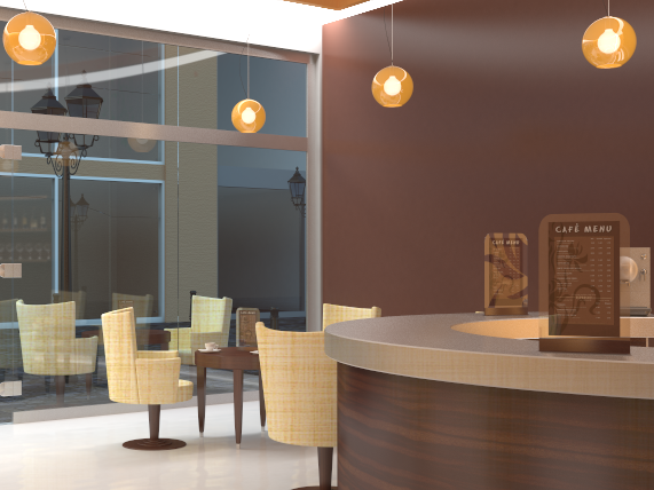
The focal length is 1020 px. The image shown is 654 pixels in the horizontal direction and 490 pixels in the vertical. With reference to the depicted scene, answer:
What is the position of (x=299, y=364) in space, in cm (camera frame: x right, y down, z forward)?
(-15, 66, 560)

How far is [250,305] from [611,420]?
7.21 metres

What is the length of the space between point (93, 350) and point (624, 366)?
6.69 metres

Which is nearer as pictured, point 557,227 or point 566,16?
point 557,227

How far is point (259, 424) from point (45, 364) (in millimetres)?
1913

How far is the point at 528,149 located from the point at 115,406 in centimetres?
420

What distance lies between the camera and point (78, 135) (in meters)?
8.79

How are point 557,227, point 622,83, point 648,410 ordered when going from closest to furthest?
point 648,410 < point 557,227 < point 622,83

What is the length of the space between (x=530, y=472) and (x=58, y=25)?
6.86 m

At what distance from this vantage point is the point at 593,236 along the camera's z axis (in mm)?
3098

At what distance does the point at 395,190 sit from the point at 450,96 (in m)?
1.06

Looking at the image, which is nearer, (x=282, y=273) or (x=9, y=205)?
(x=9, y=205)

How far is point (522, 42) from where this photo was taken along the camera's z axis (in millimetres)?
8366

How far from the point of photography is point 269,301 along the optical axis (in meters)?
10.1

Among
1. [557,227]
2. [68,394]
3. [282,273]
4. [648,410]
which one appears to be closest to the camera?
[648,410]

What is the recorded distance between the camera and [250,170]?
9.98m

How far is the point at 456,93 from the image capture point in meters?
9.00

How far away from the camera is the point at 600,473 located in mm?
2919

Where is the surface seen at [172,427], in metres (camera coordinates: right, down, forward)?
(-1.28, 1.51, 8.30)

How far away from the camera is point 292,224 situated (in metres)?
10.3

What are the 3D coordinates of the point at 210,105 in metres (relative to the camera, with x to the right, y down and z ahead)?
(-1.12, -1.33, 9.69)

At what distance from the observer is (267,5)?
391 inches

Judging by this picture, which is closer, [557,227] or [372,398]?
[557,227]
